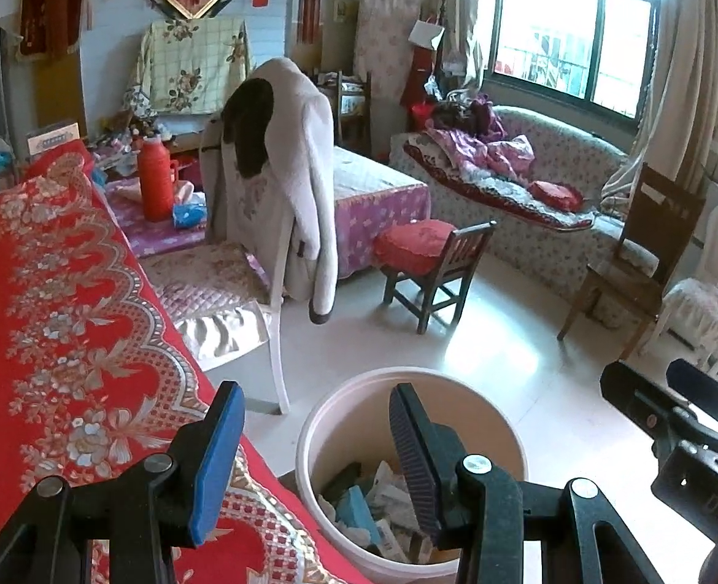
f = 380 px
Q1. How far does the small red-cushioned chair at x=434, y=263 lie from the point of view of this shot?
a. 1025.8 cm
b. 277.1 cm
c. 533.1 cm
d. 144.0 cm
A1. d.

Q2. How far does the sofa at x=569, y=150 lie from the point of view of this shot?
a. 230.4 cm
b. 143.4 cm
c. 89.3 cm
A2. a.

Q3. How far does the pale pink bin at x=321, y=430 lie from the point of view of this shot?
a. 42.2 cm
b. 12.8 cm
c. 76.9 cm
d. 23.2 cm
A3. a.

Q4. How far does pixel x=354, y=142 lie from the point of view of this shot?
a. 153.2 cm
b. 330.3 cm
A4. b.

Q5. How far does the red-clothed table at x=14, y=299 lie from the point of view of this shot?
a. 40.5 cm
b. 19.3 cm
A5. a.

